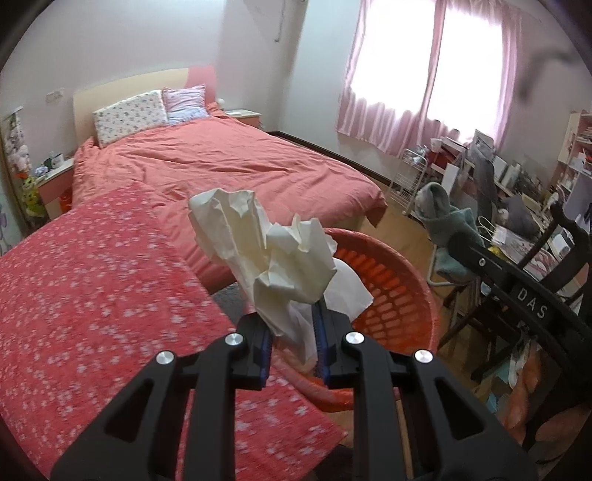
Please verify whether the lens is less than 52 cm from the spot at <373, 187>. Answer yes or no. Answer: No.
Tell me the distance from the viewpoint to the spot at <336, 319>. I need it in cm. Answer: 8.6
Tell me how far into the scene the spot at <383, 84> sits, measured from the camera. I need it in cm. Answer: 179.6
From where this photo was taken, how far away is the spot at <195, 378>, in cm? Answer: 5.9
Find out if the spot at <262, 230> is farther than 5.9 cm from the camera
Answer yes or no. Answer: Yes.
